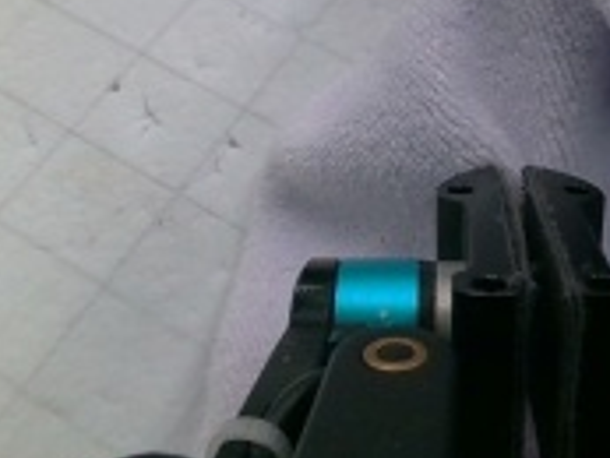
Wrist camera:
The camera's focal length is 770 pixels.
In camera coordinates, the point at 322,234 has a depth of 0.115 m.
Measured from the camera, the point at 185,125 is 0.141 m away.
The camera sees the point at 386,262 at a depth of 0.090 m.
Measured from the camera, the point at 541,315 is 0.085 m away.
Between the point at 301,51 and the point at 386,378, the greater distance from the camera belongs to the point at 301,51.
